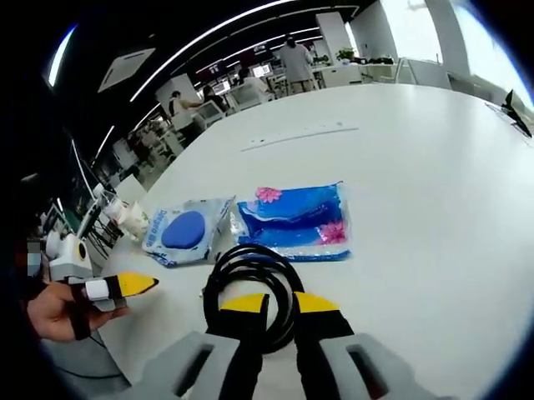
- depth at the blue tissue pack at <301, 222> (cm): 19.3
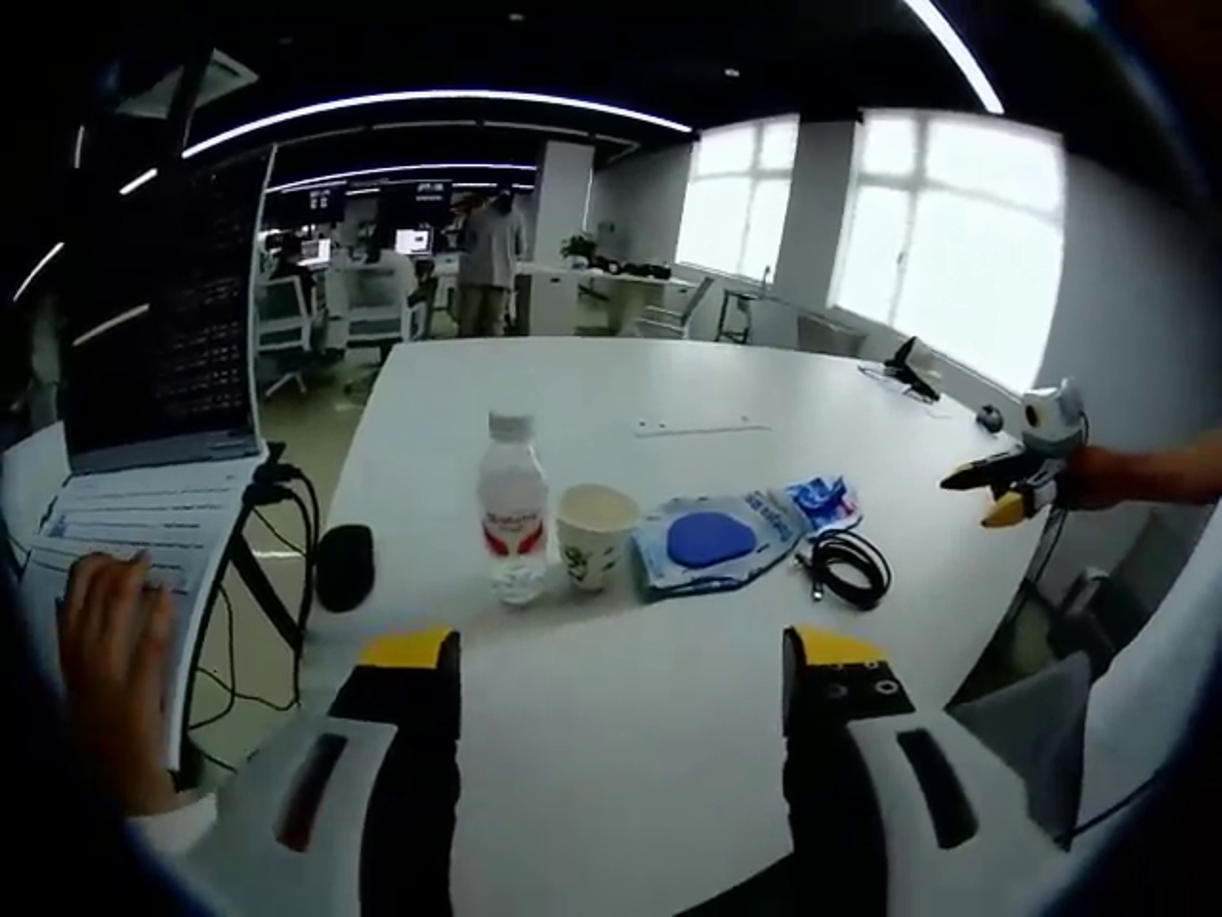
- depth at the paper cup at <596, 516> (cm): 34.9
